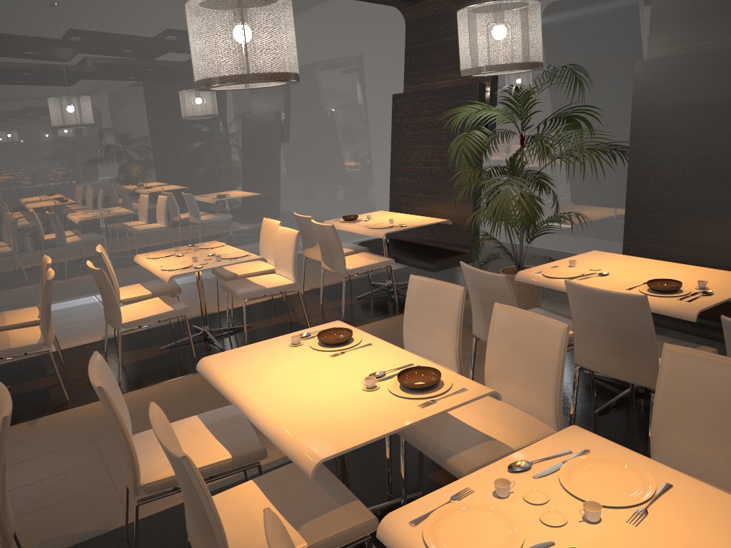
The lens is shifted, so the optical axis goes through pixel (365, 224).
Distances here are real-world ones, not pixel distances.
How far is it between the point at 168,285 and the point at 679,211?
4.05 m

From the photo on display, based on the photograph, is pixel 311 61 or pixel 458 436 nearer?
pixel 458 436

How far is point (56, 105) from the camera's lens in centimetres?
666

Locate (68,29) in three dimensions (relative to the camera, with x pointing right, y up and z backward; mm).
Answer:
(-3135, 2054, -6654)

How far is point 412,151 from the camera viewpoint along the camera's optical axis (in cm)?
671

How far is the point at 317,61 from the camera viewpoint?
8224 mm

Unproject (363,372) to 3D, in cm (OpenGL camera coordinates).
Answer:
(-1, -60, -256)

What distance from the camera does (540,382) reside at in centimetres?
256

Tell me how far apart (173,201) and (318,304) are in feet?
8.03

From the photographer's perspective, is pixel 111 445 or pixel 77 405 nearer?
pixel 111 445

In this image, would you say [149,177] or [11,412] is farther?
[149,177]

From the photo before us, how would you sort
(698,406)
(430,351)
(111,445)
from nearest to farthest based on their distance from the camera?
1. (698,406)
2. (430,351)
3. (111,445)

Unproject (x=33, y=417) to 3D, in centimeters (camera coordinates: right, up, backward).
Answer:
(-217, -127, -413)

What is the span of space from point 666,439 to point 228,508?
1.53 metres

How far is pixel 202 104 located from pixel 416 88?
8.42 ft

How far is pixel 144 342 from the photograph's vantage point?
5.46m

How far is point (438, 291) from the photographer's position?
3274mm

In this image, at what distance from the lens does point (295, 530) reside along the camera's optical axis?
2.00 meters

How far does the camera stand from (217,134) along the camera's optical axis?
761cm

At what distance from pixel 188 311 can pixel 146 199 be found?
116 inches

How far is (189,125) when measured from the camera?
24.4ft

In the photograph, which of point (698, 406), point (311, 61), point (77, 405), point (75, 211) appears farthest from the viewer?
point (311, 61)

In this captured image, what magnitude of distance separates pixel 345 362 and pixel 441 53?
4555 mm
